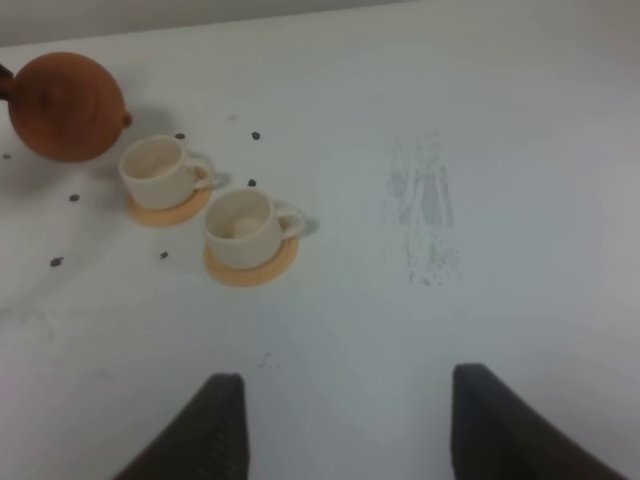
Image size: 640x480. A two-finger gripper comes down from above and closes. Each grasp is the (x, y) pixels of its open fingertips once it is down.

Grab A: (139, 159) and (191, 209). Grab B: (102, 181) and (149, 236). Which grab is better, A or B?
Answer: A

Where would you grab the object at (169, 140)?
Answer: [[138, 218], [215, 162]]

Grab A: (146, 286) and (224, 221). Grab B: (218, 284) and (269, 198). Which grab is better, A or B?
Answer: B

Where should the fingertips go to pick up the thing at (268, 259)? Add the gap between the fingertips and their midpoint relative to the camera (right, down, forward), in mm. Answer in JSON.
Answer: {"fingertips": [[241, 288], [302, 205]], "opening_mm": 89, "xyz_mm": [-33, 0, 452]}

